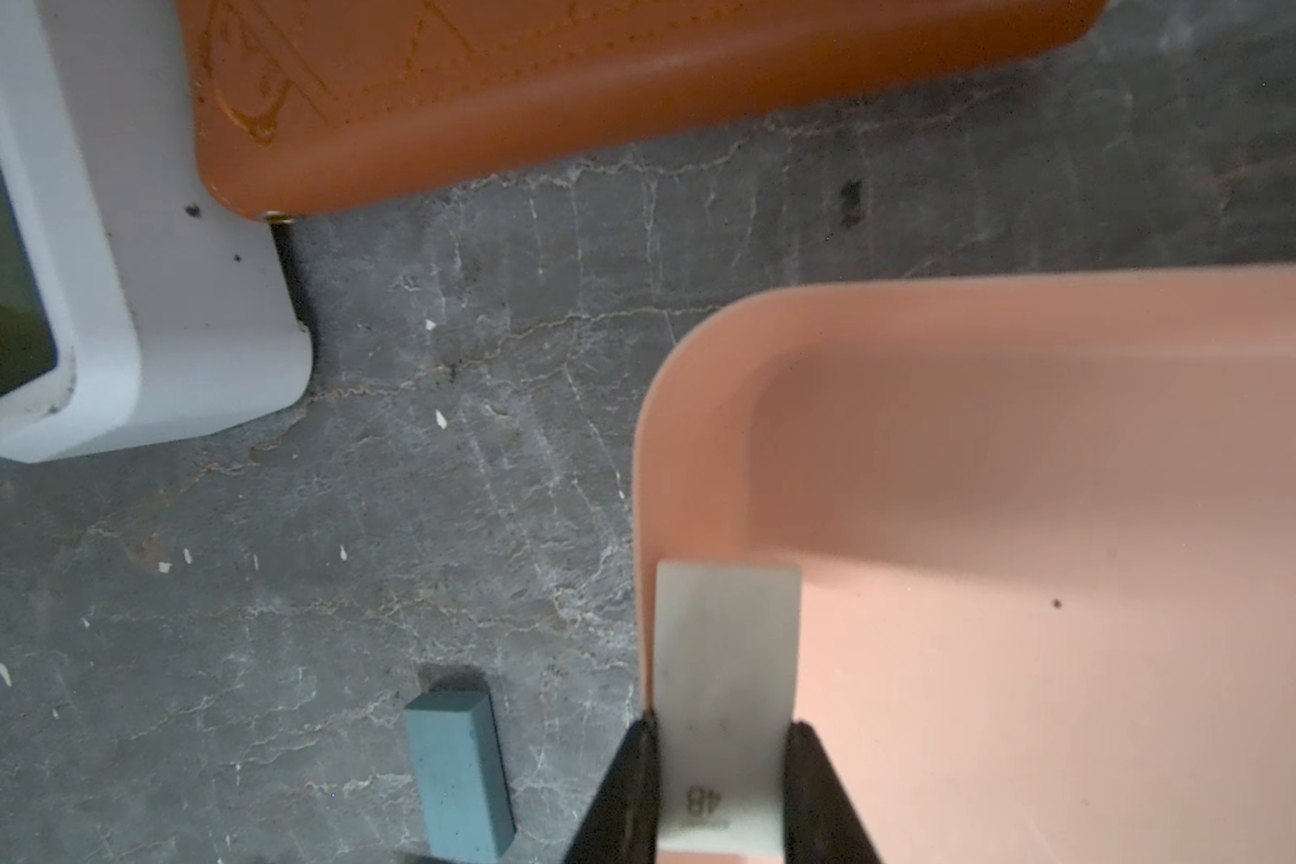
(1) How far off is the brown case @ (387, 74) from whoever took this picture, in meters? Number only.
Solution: 0.112
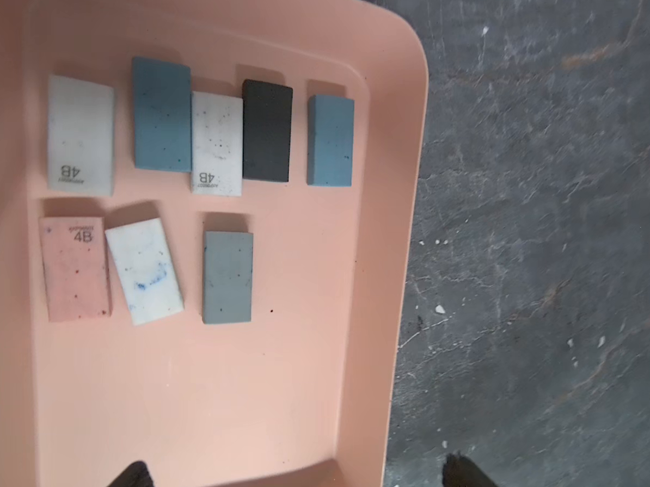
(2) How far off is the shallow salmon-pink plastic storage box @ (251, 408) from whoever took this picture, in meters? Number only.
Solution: 0.213
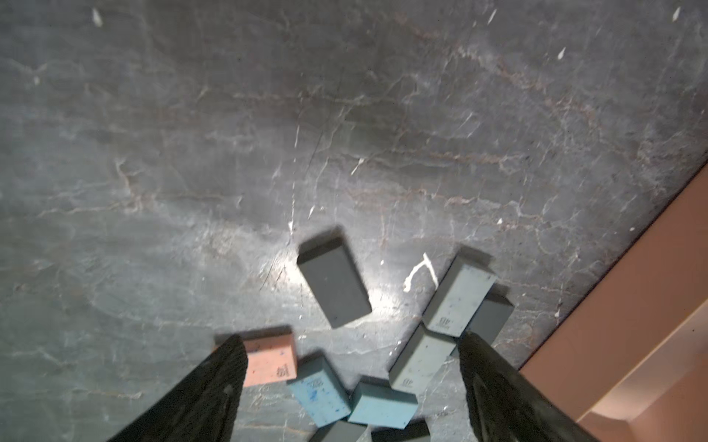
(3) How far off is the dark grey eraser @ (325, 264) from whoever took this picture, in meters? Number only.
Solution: 0.122
